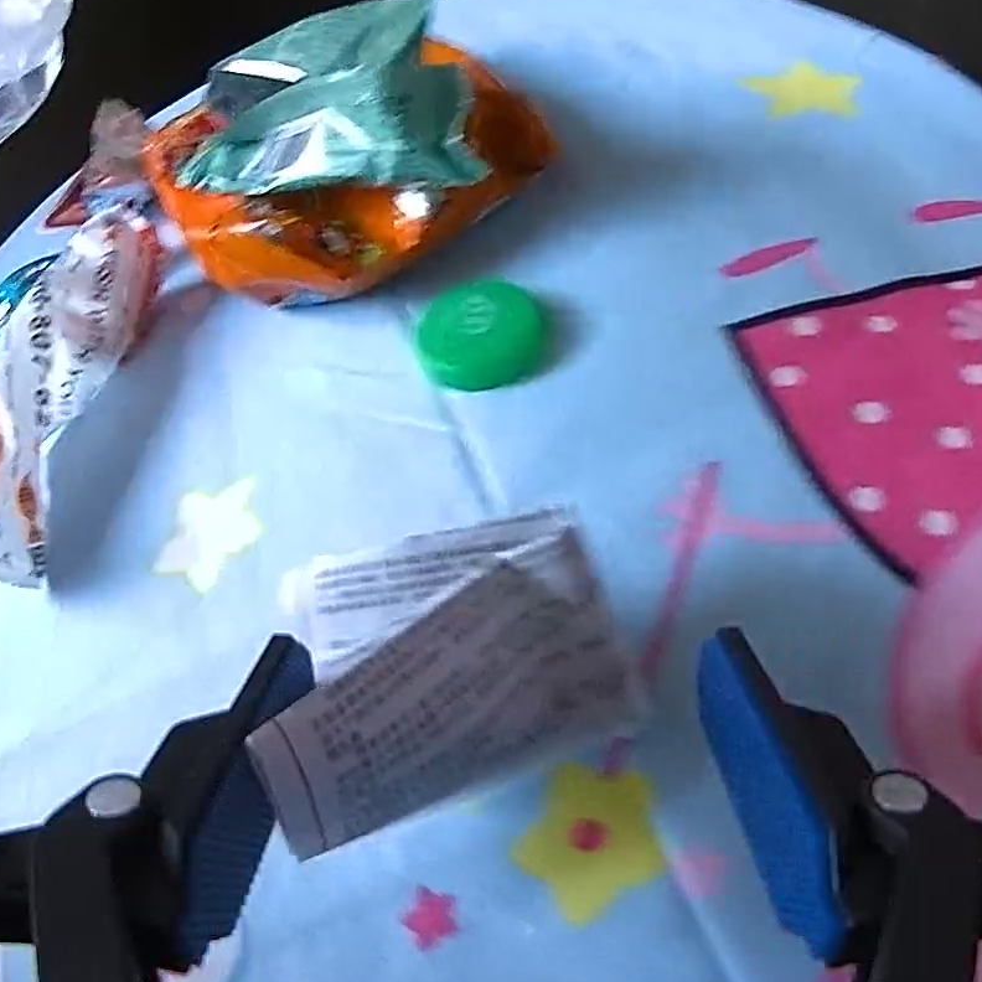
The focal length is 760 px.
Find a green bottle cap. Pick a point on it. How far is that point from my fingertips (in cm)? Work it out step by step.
Where the fingertips would meet: at (513, 661), depth ≈ 12.9 cm
Green bottle cap: at (482, 334), depth ≈ 21.3 cm
Forward = object depth - fingertip depth = 21.3 - 12.9 = 8.4 cm
Right of the fingertips ≈ -0.8 cm
Down from the fingertips ≈ -7.0 cm
Distance = √(forward² + right² + down²) = √(8.4² + (-0.8)² + (-7.0)²) = 11.0 cm
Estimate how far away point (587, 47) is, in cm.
32.1
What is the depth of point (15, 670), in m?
0.197
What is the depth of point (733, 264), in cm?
21.8
